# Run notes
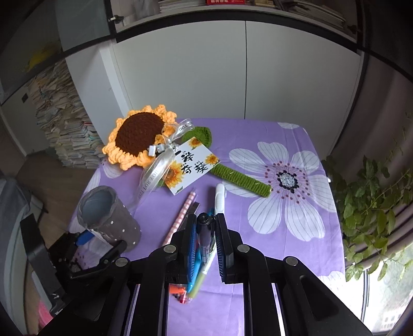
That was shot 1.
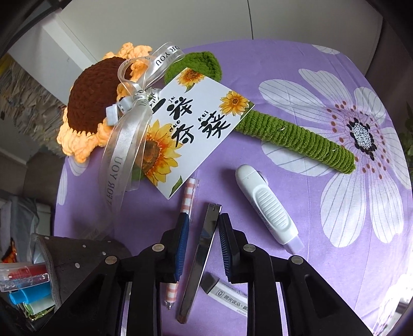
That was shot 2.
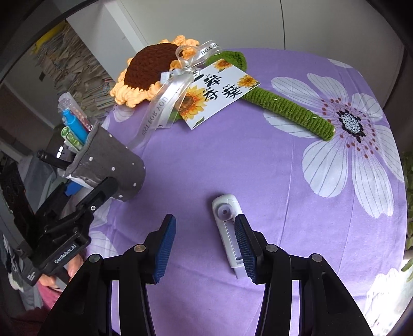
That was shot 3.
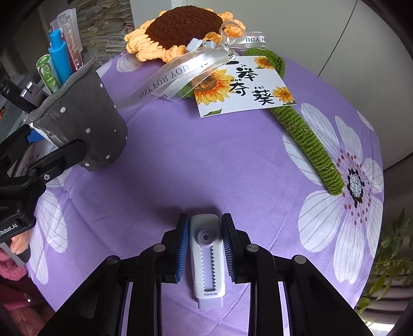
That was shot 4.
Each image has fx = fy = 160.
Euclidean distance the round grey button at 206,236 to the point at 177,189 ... 0.05 metres
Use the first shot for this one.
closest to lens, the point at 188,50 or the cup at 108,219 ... the cup at 108,219
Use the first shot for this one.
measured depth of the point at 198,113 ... 0.66 metres
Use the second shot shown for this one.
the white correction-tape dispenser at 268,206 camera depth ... 0.10 metres
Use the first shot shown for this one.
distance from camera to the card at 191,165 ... 0.30 metres
